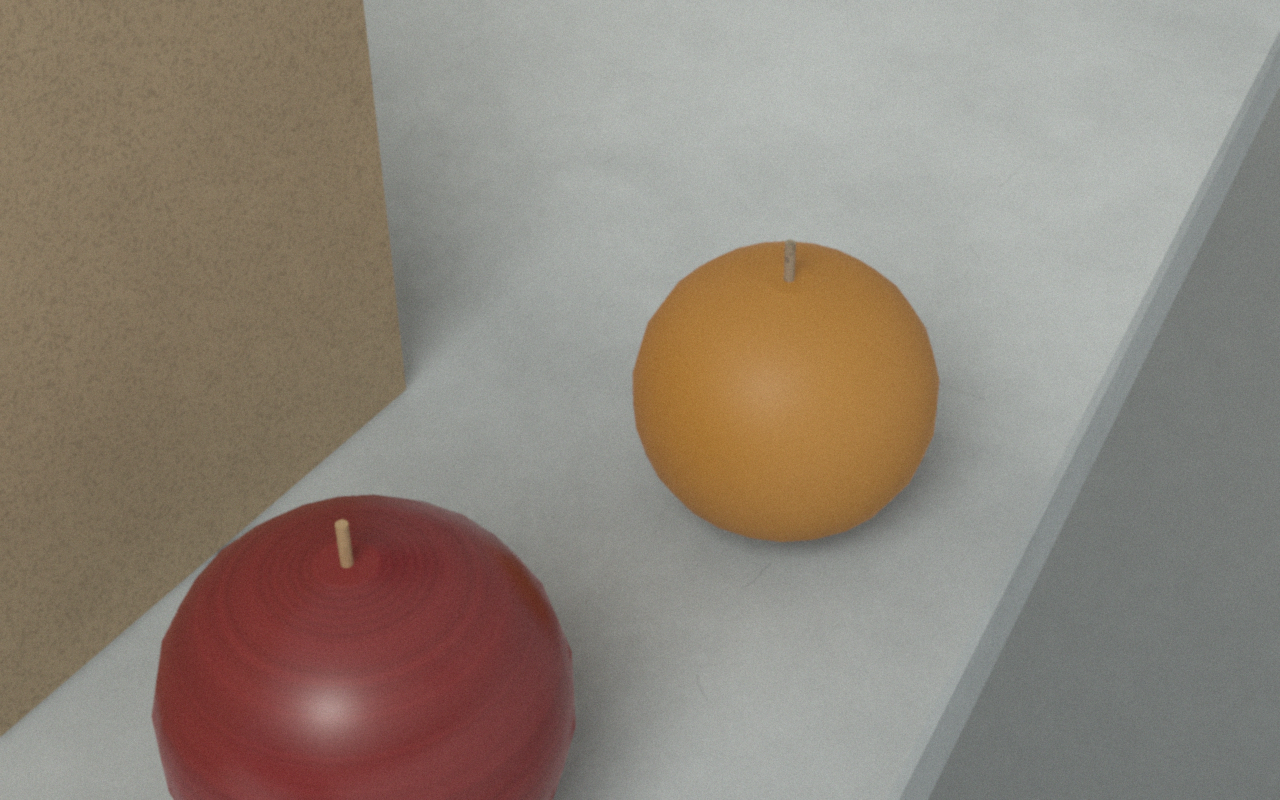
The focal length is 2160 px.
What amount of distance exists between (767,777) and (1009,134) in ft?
0.865

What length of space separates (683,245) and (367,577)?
0.232m

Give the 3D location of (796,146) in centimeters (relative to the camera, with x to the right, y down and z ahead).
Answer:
(4.7, -7.7, 65.3)

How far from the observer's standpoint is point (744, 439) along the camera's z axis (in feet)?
1.577

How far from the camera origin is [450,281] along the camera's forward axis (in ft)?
1.982

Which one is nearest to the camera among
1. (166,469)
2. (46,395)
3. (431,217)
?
(46,395)

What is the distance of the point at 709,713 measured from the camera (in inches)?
18.94

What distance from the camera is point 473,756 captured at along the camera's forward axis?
40.0cm

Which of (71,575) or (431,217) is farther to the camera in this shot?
(431,217)

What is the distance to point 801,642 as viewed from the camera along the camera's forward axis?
49.7 centimetres

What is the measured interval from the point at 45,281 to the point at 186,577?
10.3cm

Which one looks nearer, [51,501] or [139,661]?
[51,501]

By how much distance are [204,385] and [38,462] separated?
0.050m

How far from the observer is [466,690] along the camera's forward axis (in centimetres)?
40.0

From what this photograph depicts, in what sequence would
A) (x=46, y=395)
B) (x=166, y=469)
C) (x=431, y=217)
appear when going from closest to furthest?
1. (x=46, y=395)
2. (x=166, y=469)
3. (x=431, y=217)

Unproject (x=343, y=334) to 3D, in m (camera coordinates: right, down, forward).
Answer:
(-0.073, -0.016, 0.534)

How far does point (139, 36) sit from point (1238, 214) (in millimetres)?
1941

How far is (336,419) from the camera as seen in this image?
0.545m

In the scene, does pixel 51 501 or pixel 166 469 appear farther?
pixel 166 469

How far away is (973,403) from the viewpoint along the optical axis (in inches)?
22.07

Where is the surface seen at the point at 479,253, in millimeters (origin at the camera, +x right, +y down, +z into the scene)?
(-46, -42, 614)

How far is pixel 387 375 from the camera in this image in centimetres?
55.7

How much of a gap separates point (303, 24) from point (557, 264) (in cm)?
14.8
